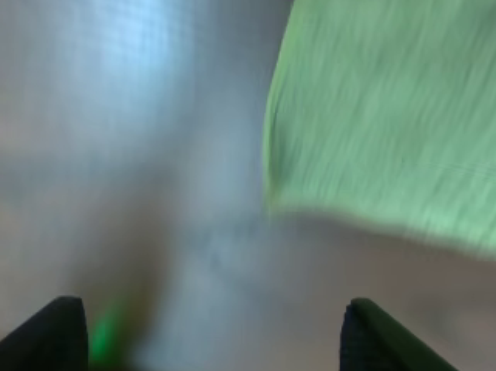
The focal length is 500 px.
**How far should the end effector advance along its axis to be level with the green cloth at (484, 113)?
[A] 0.081 m [B] 0.148 m**
[A]

**hmm, the green cloth... left of my hand or right?
[A] right [B] left**
[A]

